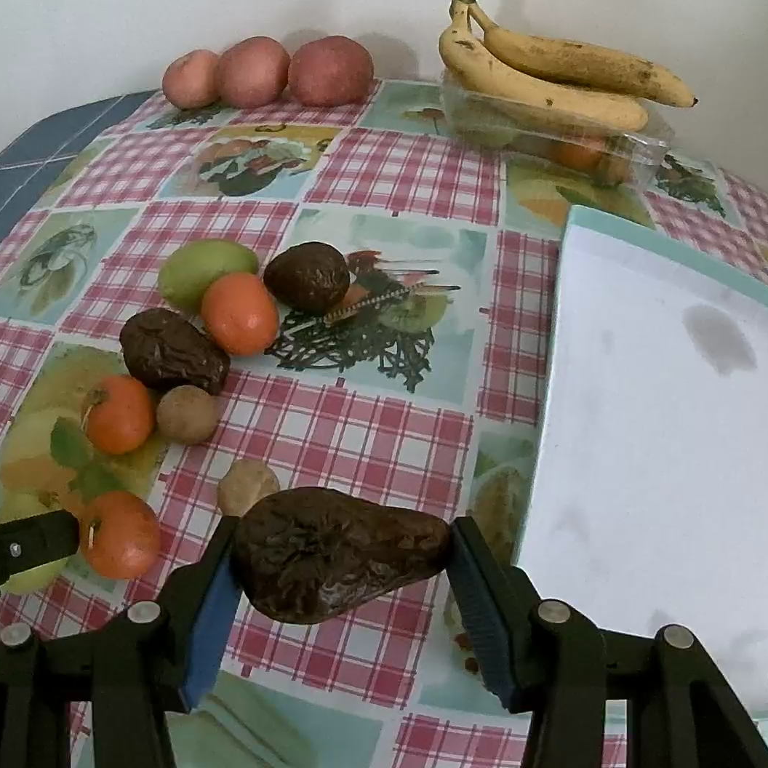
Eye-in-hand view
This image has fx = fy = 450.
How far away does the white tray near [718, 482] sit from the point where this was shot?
15.4 cm
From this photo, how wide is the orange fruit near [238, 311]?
3.2 cm
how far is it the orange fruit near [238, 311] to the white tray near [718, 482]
23.9 cm
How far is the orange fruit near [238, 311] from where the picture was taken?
18.7 cm
